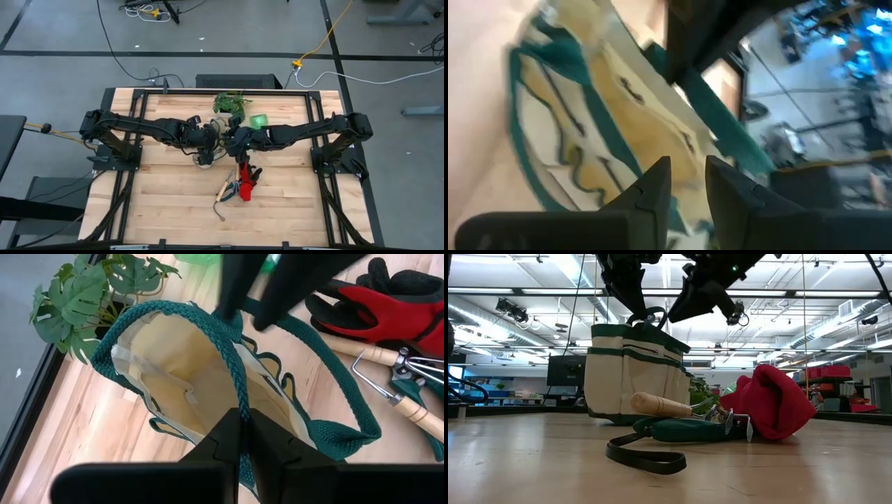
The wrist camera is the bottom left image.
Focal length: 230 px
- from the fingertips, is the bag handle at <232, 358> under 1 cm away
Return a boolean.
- False
